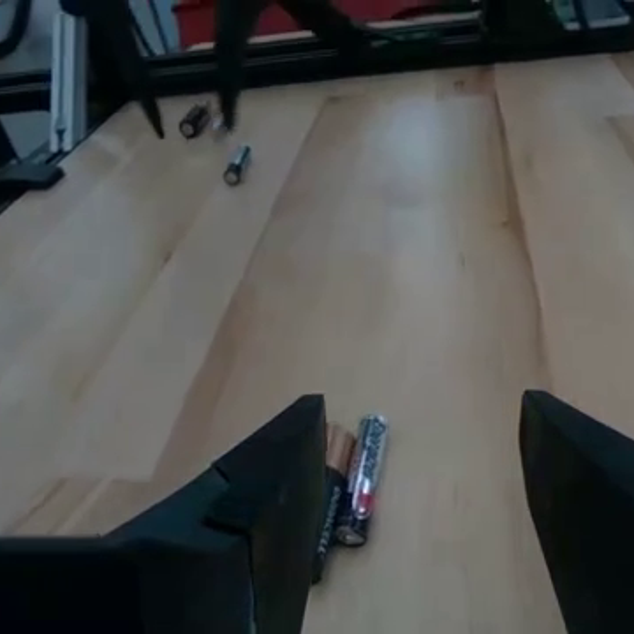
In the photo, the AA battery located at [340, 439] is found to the left of the gripper.
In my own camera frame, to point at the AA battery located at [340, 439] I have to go down.
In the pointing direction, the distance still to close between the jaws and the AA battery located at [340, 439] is 62mm.
